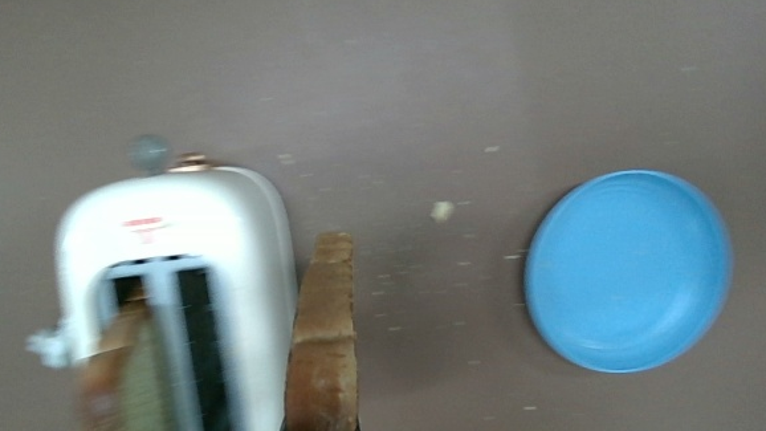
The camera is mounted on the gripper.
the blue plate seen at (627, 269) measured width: 20.6 cm
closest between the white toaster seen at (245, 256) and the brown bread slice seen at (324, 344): the brown bread slice
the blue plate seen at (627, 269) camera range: 50.7 cm
